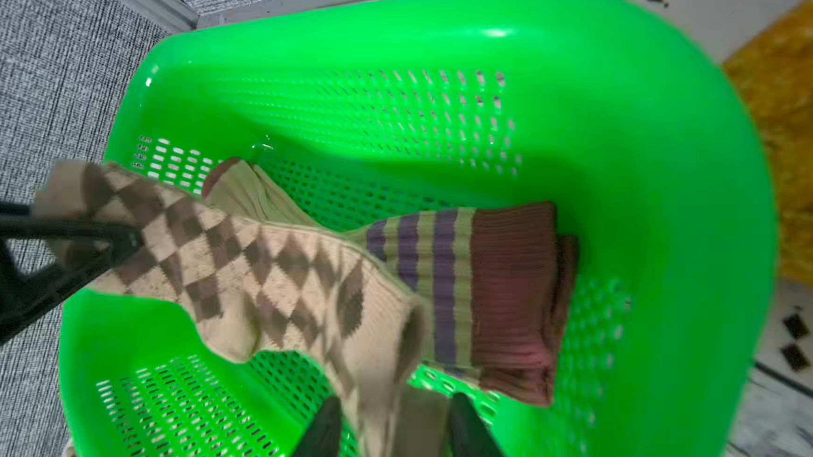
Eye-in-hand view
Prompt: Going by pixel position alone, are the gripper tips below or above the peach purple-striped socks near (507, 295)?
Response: Below.

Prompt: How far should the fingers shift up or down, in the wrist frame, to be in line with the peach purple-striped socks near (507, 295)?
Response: 0.1 cm up.

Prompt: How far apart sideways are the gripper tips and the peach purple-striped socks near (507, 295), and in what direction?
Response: 5.0 cm to the right.

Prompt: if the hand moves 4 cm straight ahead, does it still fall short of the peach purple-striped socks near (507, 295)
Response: Yes.

